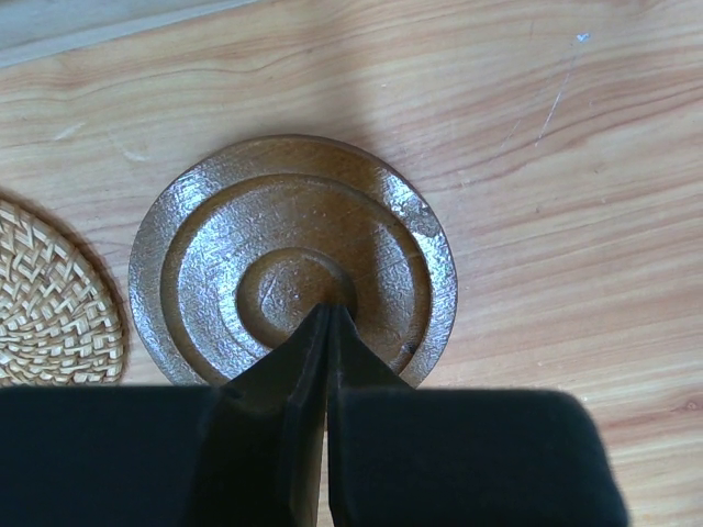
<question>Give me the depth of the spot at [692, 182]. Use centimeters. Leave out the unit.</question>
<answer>14.1</answer>
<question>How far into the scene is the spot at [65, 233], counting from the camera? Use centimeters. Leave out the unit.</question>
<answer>14.2</answer>
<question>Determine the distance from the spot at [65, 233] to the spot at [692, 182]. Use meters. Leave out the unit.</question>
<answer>0.210</answer>
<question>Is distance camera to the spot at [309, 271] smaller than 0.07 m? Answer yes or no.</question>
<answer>no</answer>
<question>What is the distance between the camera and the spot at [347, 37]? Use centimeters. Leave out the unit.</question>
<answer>12.3</answer>
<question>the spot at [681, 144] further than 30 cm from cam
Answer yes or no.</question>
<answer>no</answer>
